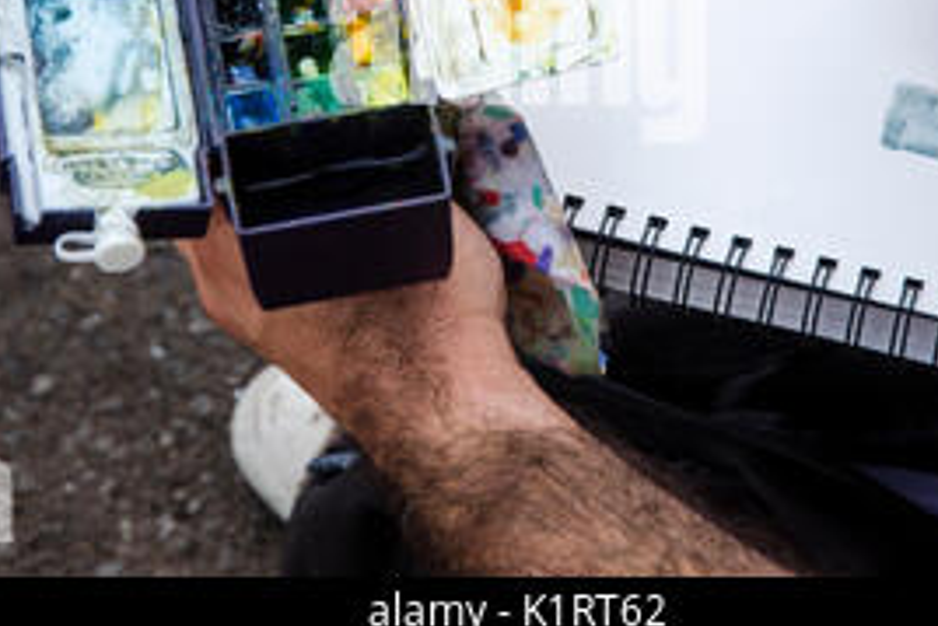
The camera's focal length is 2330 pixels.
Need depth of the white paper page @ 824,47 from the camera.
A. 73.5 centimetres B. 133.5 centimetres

A.

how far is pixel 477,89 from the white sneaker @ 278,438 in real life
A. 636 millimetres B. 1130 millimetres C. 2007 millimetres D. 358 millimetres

D.

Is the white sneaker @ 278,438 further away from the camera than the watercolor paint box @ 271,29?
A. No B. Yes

B.

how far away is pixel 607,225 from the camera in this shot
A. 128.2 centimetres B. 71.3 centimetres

B.

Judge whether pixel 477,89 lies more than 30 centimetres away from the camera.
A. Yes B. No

A.

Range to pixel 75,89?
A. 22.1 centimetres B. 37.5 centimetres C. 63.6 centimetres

C.

